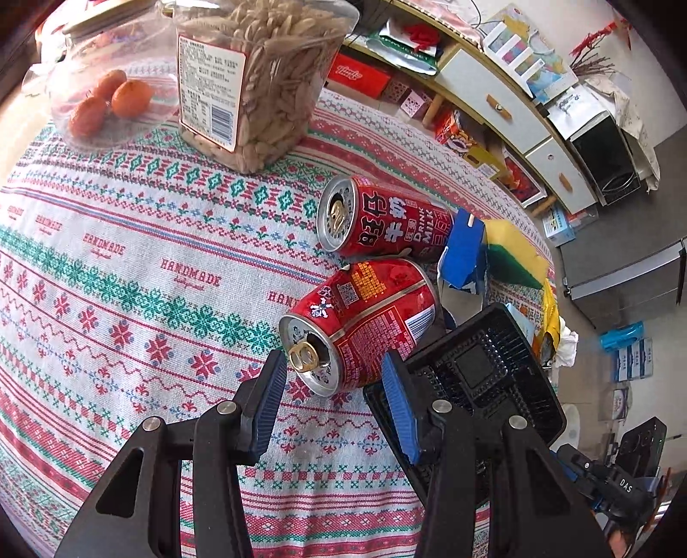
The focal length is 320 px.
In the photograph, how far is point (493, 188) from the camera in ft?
1.005

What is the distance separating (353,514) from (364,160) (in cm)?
28.7

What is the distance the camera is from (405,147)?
24.8 cm

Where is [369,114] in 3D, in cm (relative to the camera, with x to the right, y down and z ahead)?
(3.7, -18.8, 23.9)

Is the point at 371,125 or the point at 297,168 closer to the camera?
the point at 297,168

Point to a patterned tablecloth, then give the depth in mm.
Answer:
(129,266), 127 mm

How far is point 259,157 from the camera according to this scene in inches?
6.38

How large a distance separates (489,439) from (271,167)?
205 millimetres

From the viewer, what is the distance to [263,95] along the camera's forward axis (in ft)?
0.382

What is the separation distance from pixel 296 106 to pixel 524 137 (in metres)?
1.025

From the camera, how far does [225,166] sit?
169mm

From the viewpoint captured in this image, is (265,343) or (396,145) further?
(396,145)

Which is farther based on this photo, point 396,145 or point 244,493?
point 396,145

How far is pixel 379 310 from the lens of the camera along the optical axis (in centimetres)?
14.3

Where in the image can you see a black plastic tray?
(485,378)

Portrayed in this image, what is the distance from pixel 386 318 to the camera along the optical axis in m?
0.143

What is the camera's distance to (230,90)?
0.106m

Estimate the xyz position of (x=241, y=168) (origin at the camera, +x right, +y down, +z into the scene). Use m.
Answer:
(-0.066, -0.085, 0.165)

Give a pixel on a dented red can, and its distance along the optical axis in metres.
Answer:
[361,331], 0.133 metres

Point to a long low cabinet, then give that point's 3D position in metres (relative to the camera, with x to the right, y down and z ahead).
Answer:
(507, 107), at (0.603, -0.635, 0.611)

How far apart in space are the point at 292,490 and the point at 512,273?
9.91 inches
